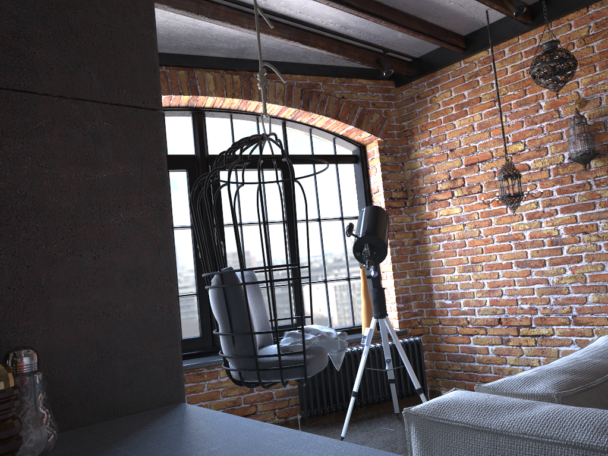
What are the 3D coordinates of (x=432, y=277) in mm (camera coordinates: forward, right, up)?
(4327, 1060, -405)

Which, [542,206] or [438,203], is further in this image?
[438,203]

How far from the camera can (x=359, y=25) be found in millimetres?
3691

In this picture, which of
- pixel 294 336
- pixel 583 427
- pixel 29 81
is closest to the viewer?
pixel 29 81

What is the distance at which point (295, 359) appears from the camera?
7.35 ft

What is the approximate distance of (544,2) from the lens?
10.7 ft

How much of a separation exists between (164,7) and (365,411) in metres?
3.01

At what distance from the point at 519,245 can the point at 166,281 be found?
11.1 feet

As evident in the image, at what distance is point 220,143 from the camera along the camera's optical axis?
42.3 m

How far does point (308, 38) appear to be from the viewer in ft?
12.0

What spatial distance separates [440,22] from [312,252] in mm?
38460

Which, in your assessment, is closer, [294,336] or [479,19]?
[294,336]

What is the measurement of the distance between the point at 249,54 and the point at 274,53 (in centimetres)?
19

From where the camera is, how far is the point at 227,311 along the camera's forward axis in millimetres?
2270

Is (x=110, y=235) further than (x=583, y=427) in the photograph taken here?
No

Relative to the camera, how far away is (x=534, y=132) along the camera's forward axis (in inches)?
145

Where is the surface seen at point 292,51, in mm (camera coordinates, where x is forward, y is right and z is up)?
(3993, -90, 1334)

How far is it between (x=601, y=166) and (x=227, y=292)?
2.55m

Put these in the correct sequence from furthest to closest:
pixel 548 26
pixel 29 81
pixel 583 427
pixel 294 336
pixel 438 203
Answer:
pixel 438 203
pixel 548 26
pixel 294 336
pixel 583 427
pixel 29 81

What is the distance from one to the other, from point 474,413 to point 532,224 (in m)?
2.70

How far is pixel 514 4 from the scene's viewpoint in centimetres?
325

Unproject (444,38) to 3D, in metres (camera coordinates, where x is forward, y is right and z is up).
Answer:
(3.83, 1.02, 1.37)

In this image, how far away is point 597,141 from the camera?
132 inches
